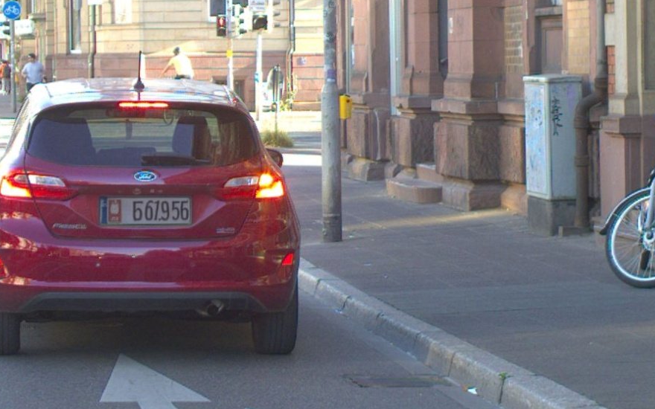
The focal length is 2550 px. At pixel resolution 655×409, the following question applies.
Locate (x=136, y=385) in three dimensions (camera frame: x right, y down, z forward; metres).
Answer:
(-0.92, 0.87, 12.35)

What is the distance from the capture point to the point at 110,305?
1285cm

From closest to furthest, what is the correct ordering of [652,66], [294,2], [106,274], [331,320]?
[106,274] → [331,320] → [652,66] → [294,2]

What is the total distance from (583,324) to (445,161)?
11.9 meters

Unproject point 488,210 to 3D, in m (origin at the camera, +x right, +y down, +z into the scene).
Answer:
(1.48, 0.05, 23.53)

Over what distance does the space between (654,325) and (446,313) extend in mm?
1419

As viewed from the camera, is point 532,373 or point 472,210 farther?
point 472,210

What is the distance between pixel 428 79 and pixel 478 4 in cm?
240

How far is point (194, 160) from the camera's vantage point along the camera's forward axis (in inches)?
510

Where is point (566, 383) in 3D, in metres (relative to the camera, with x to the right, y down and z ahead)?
(1.08, 0.81, 11.63)

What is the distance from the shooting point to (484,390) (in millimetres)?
12397

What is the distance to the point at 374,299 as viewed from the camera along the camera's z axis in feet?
52.4

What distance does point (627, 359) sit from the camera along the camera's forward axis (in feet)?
41.7

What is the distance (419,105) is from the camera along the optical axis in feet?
95.0

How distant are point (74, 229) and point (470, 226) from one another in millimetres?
9419

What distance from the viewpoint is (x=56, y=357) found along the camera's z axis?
44.0 ft

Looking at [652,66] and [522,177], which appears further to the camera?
[522,177]

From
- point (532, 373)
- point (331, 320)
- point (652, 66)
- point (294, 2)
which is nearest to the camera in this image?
point (532, 373)

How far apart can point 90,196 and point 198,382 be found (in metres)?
1.18

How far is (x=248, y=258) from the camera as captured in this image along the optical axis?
13.0m

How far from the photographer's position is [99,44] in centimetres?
7824

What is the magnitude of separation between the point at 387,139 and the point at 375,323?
13.5 meters
